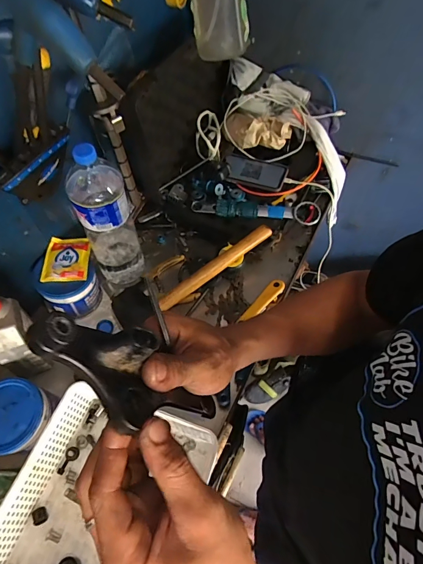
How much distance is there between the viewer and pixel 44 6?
290 mm

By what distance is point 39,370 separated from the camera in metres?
0.617

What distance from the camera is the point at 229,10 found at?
373 millimetres

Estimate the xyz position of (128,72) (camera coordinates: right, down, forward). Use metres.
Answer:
(-0.156, -0.394, 0.667)

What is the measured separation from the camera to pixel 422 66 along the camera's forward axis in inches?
29.02

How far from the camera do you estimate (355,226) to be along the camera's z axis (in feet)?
3.468

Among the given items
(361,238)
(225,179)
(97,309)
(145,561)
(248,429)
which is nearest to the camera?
(145,561)

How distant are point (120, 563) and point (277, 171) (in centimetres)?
74.5

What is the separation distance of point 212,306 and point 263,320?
34.3 centimetres

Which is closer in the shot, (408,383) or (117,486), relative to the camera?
(117,486)

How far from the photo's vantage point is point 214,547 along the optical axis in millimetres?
204

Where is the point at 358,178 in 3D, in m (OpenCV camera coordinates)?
(0.381, -0.269, 0.925)

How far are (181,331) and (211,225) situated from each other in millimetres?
498

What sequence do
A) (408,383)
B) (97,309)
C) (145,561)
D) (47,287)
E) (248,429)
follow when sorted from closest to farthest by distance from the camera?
(145,561)
(408,383)
(47,287)
(97,309)
(248,429)

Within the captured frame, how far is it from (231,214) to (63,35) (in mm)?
479

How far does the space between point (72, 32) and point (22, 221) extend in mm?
369

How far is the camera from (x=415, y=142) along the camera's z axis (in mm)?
799

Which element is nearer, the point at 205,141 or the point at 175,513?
the point at 175,513

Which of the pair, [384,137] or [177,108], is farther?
[384,137]

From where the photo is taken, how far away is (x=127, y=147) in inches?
26.65

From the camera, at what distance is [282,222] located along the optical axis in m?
0.733

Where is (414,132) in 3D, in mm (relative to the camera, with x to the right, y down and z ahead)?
(447, -330, 784)

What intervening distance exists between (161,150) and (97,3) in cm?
41.0
